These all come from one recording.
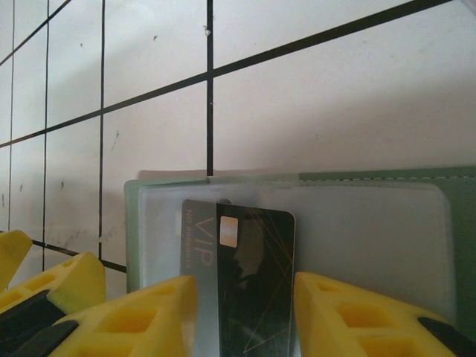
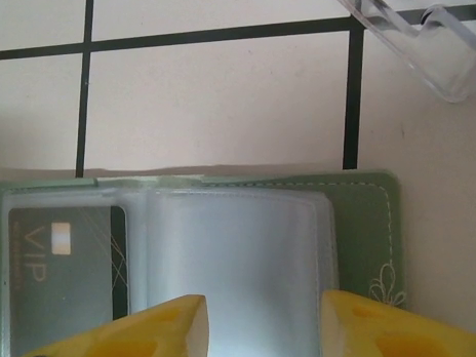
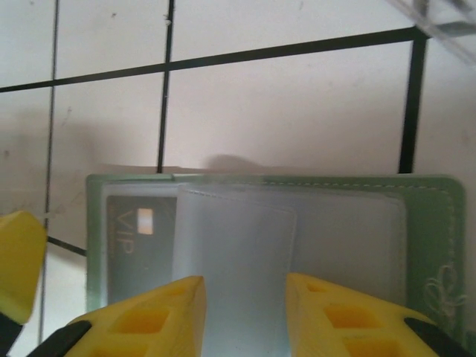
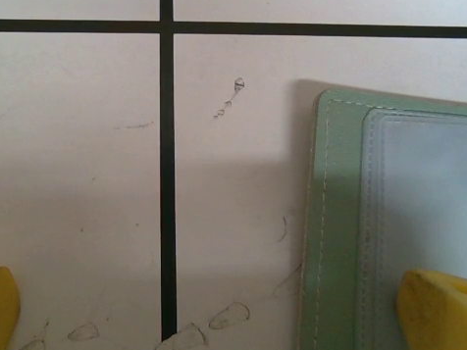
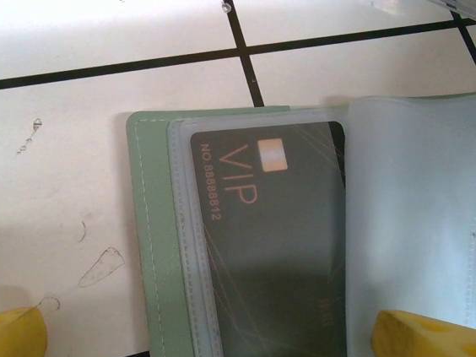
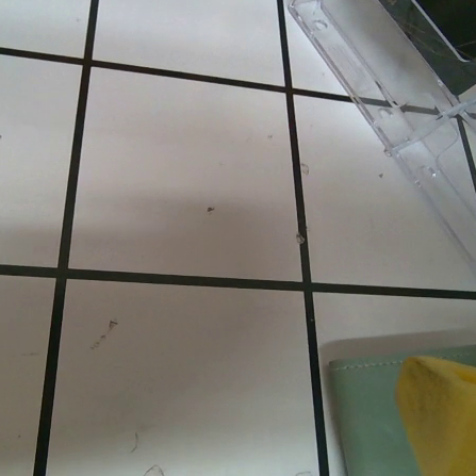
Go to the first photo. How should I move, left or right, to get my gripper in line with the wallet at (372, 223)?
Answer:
right
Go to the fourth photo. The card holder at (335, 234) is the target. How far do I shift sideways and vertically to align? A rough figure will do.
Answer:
right: 3 centimeters, then up: 1 centimeter
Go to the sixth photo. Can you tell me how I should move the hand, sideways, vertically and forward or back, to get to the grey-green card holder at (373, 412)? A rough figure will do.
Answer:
right: 7 centimeters, then down: 6 centimeters, then forward: 4 centimeters
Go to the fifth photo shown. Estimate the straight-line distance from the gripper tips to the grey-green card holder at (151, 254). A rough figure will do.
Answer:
3 centimeters
